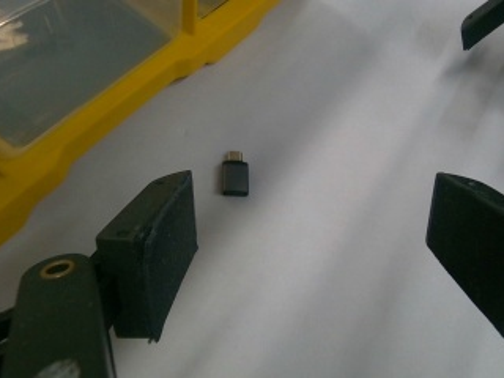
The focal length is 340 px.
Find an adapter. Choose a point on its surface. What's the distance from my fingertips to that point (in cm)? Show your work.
Where the fingertips would meet: at (308, 208), depth ≈ 11.2 cm
Adapter: at (235, 174), depth ≈ 18.6 cm
Ahead = object depth − fingertip depth = 18.6 − 11.2 = 7.4 cm
Right of the fingertips ≈ -3.3 cm
Down from the fingertips ≈ -1.4 cm
Distance = √(ahead² + right² + down²) = √(7.4² + (-3.3)² + (-1.4)²) = 8.2 cm
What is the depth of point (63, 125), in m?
0.154
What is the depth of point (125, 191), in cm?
17.6
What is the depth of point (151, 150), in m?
0.189
